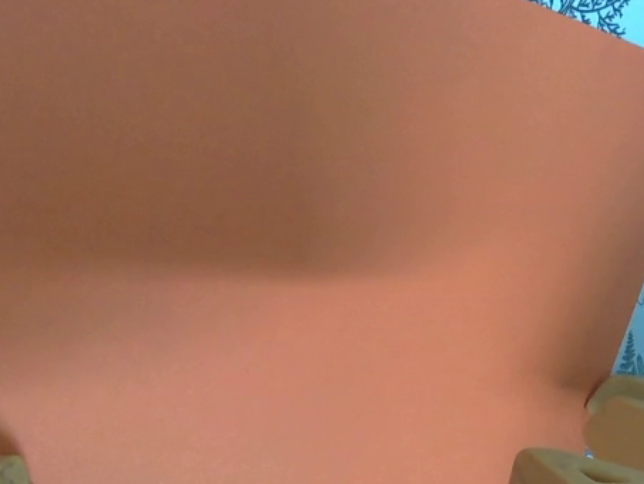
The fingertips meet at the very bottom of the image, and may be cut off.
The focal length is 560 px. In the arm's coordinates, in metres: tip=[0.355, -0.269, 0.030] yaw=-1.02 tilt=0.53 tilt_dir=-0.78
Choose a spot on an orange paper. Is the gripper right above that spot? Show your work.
Orange paper: pixel (298, 207)
Going straight down, the gripper lands at: (216, 420)
Gap right in the image ≈ 0.018 m
Gap up in the image ≈ 0.041 m
Image right, in the arm's axes = (cos(yaw), sin(yaw)) = (cos(-1.02), sin(-1.02)) = (0.523, -0.852)
Image up, in the arm's axes = (-sin(yaw), cos(yaw)) = (0.852, 0.523)
Move = gap right × image right + gap up × image up = 0.018 × (0.523, -0.852) + 0.041 × (0.852, 0.523) = (0.044, 0.006) m
Goal = tip + move = (0.355, -0.269) + (0.044, 0.006) = (0.399, -0.263) m
Distance to move = √(0.044² + 0.006²) = 0.044 m
Lined up (within 0.02 m)? 0.044 ≥ 0.02, so no
